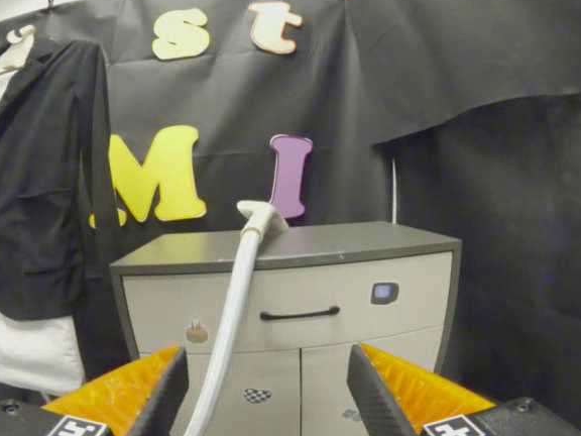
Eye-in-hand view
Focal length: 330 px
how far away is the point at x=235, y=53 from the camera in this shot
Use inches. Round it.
around 36 in
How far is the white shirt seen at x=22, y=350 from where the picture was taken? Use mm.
around 375 mm
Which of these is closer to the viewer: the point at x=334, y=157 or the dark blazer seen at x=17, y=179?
the dark blazer seen at x=17, y=179
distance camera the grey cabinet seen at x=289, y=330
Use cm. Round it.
around 44 cm
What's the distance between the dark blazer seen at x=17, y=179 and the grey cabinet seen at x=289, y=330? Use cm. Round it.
around 54 cm
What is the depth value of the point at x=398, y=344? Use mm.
around 467 mm
